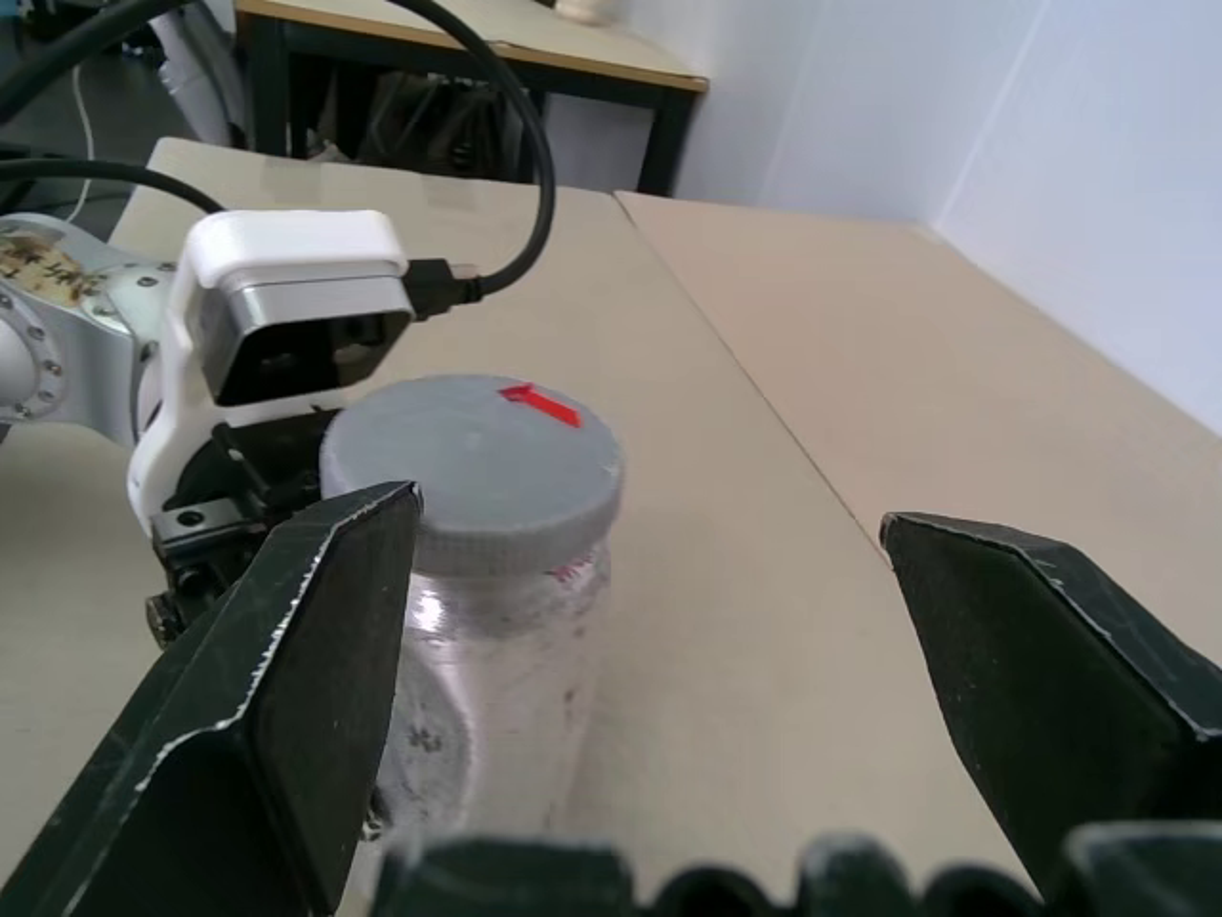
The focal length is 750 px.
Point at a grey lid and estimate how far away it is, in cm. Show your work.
Pixel: (520, 486)
Opposite edges: (321, 474), (621, 474)
Size in the image = 621 − 321 = 300 px
Physical size ≈ 5.0 cm
Depth = focal length × physical size / size in the image = 750 × 5.0 / 300 = 12.5 cm
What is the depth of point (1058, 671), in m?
0.068
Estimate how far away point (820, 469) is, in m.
0.420
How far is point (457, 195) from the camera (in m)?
0.625
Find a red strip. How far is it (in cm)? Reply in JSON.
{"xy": [520, 392], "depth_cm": 14.9}
